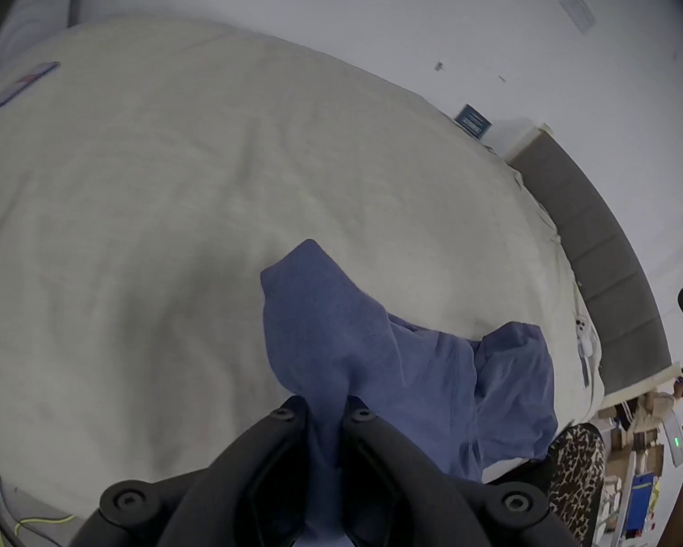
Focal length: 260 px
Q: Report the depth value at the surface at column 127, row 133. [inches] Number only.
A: 7.4
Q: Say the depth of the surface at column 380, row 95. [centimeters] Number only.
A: 61.3
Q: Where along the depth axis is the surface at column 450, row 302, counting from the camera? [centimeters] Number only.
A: 30.9
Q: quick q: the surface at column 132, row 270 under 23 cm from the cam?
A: Yes
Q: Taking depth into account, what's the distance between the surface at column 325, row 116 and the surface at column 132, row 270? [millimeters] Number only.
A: 369
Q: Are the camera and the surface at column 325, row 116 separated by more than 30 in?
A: No
